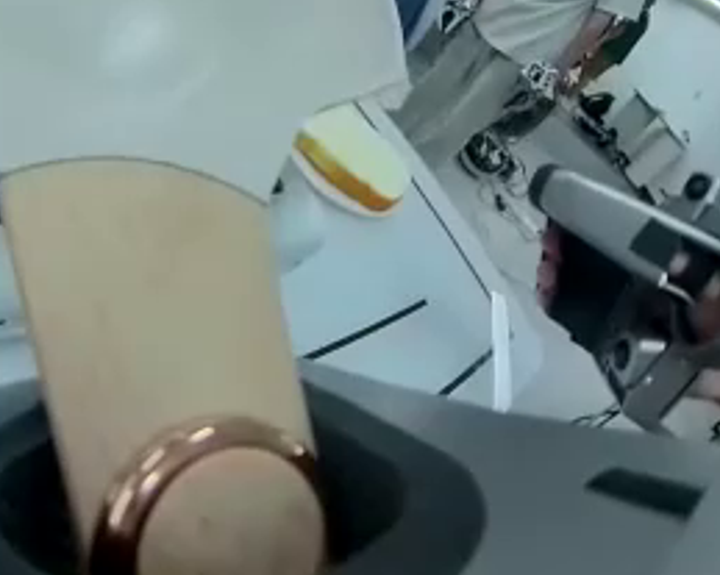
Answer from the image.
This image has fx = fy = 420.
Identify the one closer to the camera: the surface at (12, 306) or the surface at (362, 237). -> The surface at (12, 306).
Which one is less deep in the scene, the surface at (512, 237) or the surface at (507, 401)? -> The surface at (507, 401).
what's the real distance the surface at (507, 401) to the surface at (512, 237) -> 225.3 centimeters.
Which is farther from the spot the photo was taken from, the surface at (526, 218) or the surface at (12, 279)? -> The surface at (526, 218).
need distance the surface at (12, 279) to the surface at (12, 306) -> 1.3 centimeters.
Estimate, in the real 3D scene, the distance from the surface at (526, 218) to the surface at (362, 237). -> 254.4 centimeters.
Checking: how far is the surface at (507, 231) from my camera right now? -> 253.9 centimeters.
